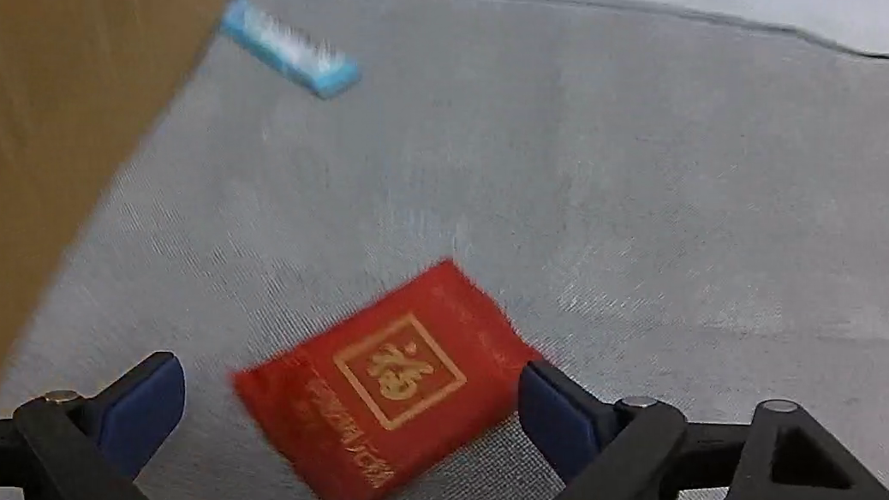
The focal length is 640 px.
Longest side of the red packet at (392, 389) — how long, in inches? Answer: 2.9 inches
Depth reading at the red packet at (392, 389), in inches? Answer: 6.5 inches
